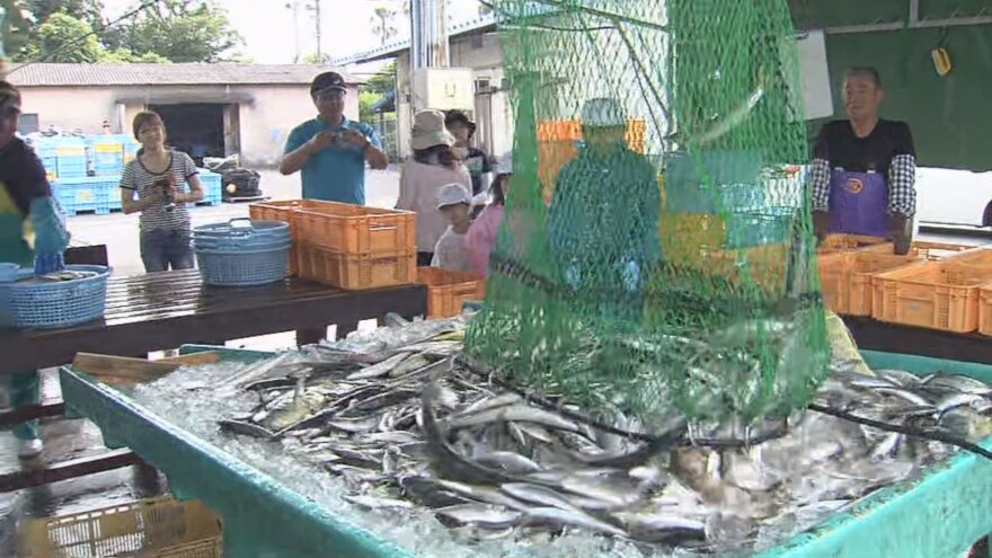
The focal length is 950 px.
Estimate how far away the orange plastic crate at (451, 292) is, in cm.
531.6
